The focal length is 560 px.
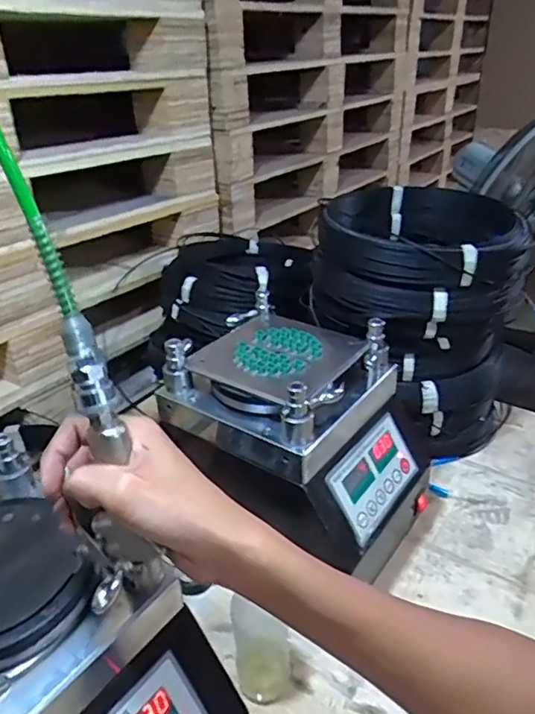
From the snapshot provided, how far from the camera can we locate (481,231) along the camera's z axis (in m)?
0.902

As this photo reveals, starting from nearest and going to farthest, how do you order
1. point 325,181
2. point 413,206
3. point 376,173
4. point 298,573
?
point 298,573, point 413,206, point 325,181, point 376,173

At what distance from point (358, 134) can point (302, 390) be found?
5.131ft

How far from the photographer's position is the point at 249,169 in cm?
130.0

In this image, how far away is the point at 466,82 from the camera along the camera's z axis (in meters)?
2.276

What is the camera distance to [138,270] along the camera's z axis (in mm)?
1145

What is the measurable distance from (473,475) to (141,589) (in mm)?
624

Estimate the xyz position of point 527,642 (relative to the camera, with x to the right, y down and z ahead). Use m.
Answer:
(0.169, 0.186, 0.365)

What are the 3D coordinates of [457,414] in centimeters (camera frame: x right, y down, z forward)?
(30.4, 9.2, 89.4)

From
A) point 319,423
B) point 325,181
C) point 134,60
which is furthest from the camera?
point 325,181

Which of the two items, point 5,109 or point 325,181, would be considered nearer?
point 5,109

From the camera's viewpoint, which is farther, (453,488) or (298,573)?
(453,488)

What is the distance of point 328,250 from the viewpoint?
2.676ft

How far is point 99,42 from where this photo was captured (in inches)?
41.26

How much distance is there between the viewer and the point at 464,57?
2134 mm

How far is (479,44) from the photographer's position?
2098 mm

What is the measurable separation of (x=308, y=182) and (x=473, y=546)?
46.22 inches

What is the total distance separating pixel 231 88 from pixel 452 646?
116.5cm

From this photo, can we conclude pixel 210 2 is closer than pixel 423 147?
Yes

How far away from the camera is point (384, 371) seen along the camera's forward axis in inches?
28.03

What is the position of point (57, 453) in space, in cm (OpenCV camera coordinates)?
(-12.8, 5.9, 34.3)

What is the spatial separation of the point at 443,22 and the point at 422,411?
153.0 cm

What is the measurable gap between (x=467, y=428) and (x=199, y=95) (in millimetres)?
806
